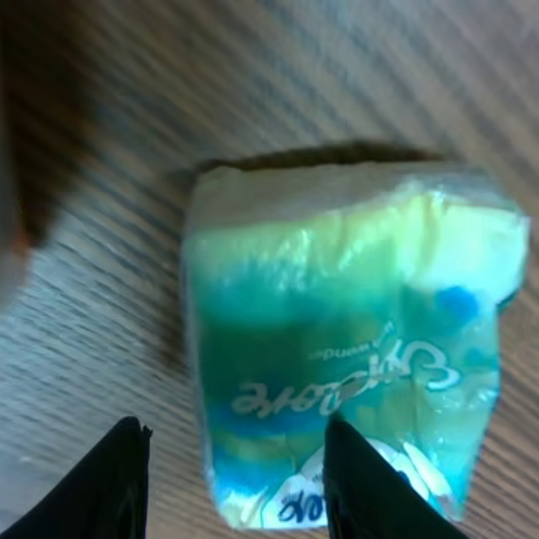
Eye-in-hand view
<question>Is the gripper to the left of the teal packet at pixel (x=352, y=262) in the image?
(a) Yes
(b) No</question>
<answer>a</answer>
